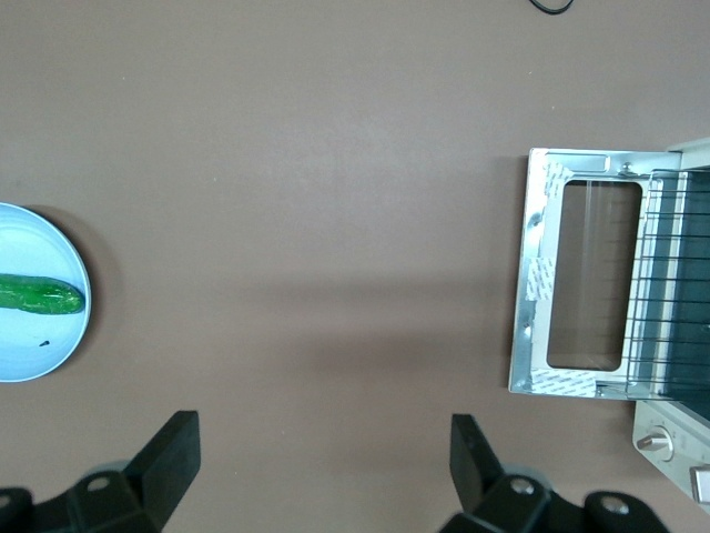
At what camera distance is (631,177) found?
1.561 ft

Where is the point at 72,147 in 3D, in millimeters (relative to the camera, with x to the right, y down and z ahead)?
(-361, -151, 532)

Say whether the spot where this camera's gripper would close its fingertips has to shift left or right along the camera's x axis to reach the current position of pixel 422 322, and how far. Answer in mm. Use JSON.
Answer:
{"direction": "right", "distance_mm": 89}

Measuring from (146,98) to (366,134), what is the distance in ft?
0.90

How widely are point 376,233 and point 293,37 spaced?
0.842 ft

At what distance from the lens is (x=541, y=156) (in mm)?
480

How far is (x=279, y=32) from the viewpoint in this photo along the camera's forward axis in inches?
20.08

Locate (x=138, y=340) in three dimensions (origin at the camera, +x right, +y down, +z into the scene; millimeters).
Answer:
(-292, 96, 559)

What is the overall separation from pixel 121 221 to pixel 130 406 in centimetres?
24.8

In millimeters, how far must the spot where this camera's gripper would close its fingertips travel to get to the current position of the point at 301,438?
454

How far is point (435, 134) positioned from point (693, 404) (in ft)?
1.39

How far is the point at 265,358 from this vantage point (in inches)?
21.94

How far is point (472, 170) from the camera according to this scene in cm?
52.3

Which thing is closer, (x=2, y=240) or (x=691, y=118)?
(x=691, y=118)

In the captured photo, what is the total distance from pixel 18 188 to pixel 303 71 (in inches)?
15.44

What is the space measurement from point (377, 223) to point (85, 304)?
1.259ft

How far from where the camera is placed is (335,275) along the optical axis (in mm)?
542

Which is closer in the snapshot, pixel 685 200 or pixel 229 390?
pixel 685 200

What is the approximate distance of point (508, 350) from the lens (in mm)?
548

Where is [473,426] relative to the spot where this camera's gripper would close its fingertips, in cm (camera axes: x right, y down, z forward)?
(4.3, -0.7, -3.0)

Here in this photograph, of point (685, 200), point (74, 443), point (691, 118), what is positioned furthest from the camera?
point (74, 443)

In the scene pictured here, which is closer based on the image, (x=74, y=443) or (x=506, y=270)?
(x=506, y=270)

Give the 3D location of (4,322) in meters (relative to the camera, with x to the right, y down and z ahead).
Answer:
(-0.466, 0.073, 0.555)

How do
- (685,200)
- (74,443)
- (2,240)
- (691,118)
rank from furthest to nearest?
(74,443)
(2,240)
(691,118)
(685,200)

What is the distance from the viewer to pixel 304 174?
52.8 centimetres

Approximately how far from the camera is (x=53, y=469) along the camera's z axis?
1.915 ft

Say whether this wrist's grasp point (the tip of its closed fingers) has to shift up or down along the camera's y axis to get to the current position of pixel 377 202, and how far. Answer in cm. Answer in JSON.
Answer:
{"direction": "up", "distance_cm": 13.3}
